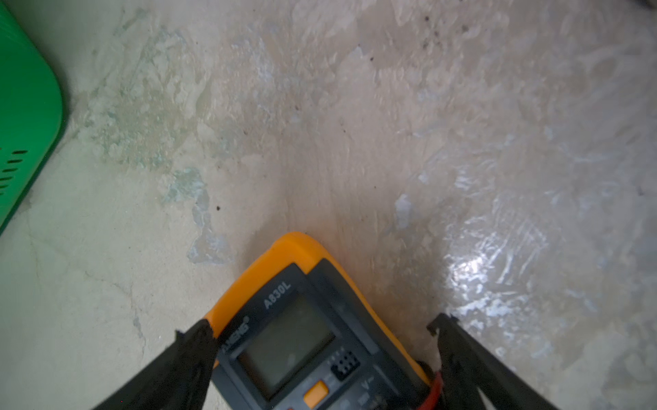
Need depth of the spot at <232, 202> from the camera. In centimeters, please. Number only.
13.4

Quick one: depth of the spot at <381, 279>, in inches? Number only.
4.7

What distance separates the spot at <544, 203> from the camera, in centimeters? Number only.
10.0

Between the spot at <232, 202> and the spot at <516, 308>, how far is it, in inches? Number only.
6.0

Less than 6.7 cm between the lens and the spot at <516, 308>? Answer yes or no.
No.

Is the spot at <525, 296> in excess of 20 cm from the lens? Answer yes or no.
No.

